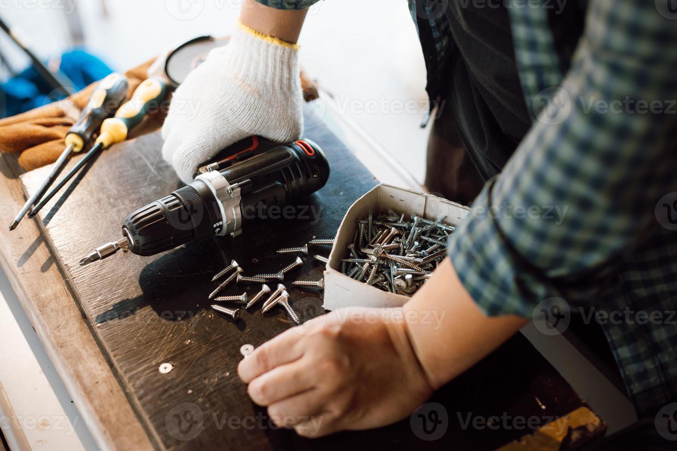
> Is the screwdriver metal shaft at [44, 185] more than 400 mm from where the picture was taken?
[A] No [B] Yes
B
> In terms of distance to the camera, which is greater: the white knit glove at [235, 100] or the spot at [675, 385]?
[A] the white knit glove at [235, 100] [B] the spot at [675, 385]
A
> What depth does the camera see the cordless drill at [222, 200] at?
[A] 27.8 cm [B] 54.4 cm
B
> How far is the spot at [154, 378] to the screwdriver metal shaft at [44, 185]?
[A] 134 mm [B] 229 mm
B
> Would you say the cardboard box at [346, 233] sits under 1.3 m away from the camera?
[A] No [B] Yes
B
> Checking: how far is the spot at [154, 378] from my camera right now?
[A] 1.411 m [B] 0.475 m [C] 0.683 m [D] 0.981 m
B
